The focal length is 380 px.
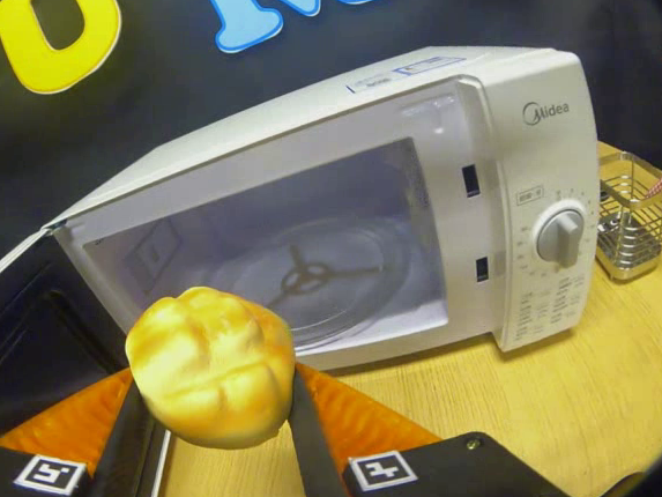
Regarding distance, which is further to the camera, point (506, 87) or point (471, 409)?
point (471, 409)

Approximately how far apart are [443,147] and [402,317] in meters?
0.184

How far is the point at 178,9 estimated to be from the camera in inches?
16.61

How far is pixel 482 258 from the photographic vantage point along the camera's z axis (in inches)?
10.74

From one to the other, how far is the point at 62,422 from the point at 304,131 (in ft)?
0.660

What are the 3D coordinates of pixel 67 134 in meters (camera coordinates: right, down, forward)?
(-0.455, -0.233, 0.522)

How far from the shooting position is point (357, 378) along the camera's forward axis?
32.9 cm

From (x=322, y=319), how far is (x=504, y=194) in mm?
222

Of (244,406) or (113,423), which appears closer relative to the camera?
(113,423)

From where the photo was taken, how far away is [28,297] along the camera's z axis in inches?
7.51

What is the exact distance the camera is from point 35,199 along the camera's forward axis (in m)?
0.587

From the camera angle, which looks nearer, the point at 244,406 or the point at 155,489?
the point at 244,406

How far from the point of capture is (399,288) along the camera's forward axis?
380 mm

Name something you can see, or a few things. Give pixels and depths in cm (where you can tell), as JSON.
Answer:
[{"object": "bun", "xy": [212, 365], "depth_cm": 11.4}, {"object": "microwave", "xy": [347, 173]}]

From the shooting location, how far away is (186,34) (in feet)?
1.464

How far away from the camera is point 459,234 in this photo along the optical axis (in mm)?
264

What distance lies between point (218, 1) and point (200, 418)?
57.6 centimetres

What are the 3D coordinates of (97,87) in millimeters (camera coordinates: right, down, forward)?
(-367, -308, 481)
